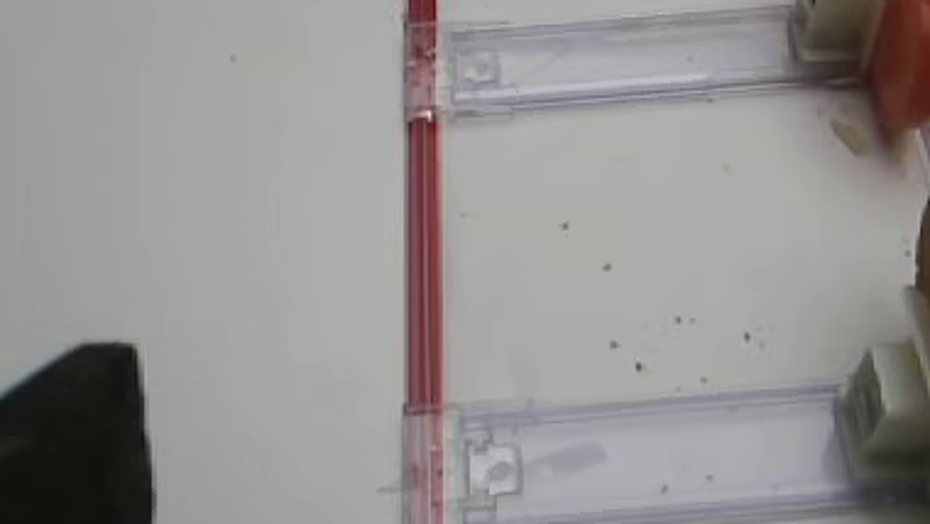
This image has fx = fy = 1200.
Input: Please say distance from gripper finger tip until the red strip. Tell me briefly.
Output: About 24 cm.
Input: How far does the hand have to reach forward to get level with the tomato slice located at [916, 15]? Tell me briefly.
Output: Still 23 cm.
Input: How far across, left or right, is the tomato slice located at [916, 15] from the jaws? Tell me briefly.
Output: Estimate: 11 cm right.
